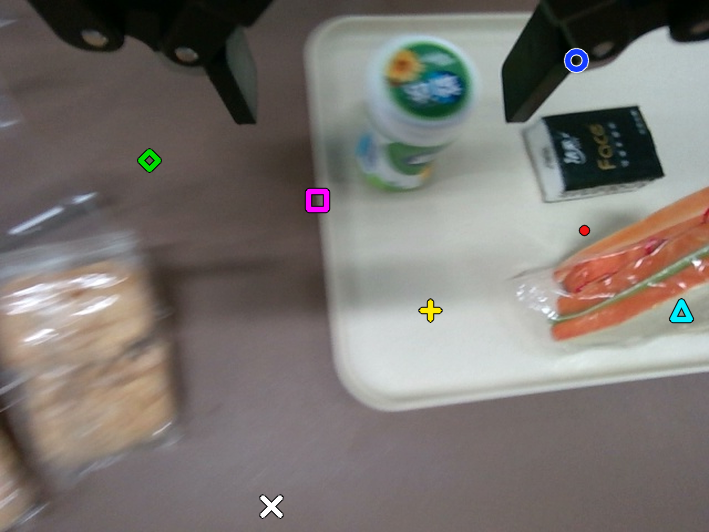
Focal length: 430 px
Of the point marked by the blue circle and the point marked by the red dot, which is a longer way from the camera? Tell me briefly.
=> The point marked by the red dot is farther.
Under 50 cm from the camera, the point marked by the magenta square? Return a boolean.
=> True
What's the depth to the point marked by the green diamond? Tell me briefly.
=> It's about 27.5 cm away.
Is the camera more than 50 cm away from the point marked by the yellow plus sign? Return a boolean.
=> False
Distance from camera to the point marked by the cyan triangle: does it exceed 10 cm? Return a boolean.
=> True
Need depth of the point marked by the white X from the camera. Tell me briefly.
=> It's roughly 23.6 cm from the lens.
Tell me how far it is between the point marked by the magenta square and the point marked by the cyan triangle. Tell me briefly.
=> Best guess: 21.1 cm.
